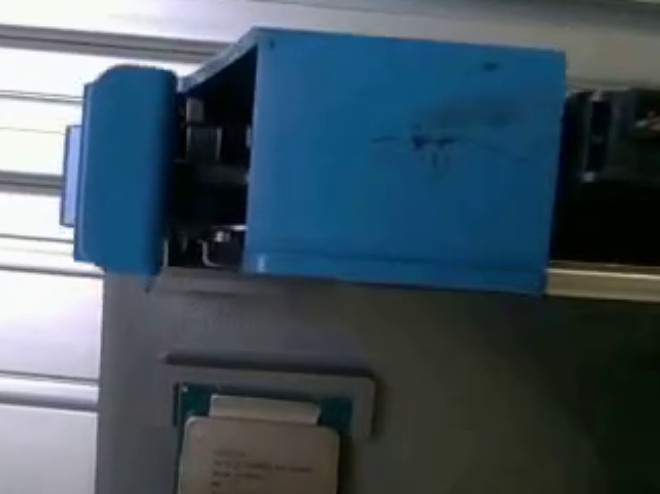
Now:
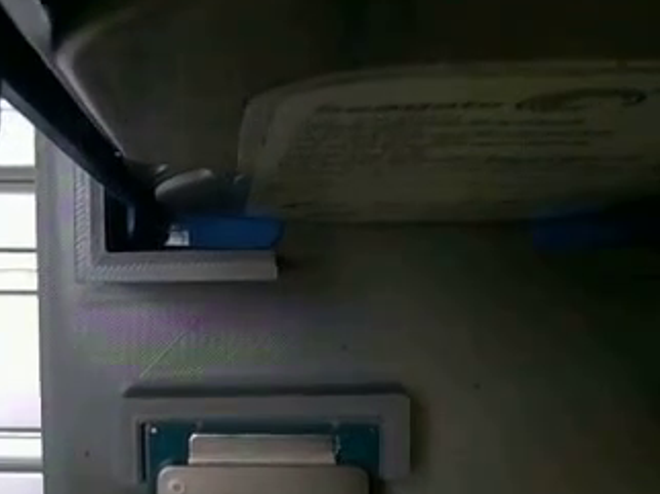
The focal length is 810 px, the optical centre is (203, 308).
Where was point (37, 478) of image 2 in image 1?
[93, 417]
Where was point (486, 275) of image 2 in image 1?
[442, 293]
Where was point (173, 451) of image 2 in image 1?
[197, 406]
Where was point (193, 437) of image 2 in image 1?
[213, 397]
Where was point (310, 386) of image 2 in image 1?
[303, 365]
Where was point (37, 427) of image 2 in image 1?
[96, 378]
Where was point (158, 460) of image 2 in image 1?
[186, 411]
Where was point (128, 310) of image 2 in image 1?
[171, 298]
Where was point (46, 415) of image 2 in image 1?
[103, 371]
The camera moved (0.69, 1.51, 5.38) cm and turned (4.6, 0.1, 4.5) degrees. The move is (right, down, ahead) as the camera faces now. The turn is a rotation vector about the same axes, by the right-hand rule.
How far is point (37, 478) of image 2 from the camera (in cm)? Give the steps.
Same point in image 1: (93, 417)
Lens distortion: small
Corrected for the turn = (93, 417) rotated by (-4.6, -0.1, -4.5) degrees = (102, 493)
Shift in x = 102 - 37 = 65 px
Pixels from centre = 102 - 203 = -101 px
Depth = (focal length × move right - pixels from centre × move ahead) / shift = (810 × 0.69 - (-101) × 5.38) / 65 = (558.9 - (-543.38)) / 65 = 1102.28 / 65 = 17.0 cm
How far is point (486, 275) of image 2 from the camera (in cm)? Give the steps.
Same point in image 1: (442, 293)
Lens distortion: small
Corrected for the turn = (442, 293) rotated by (-4.6, -0.1, -4.5) degrees = (441, 339)
Shift in y = 339 - 275 = 64 px
Pixels from centre = 339 - 308 = 31 px
Depth = (focal length × move down - pixels from centre × move ahead) / shift = (810 × 1.51 - 31 × 5.38) / 64 = (1223.1 - 166.78) / 64 = 1056.32 / 64 = 16.5 cm
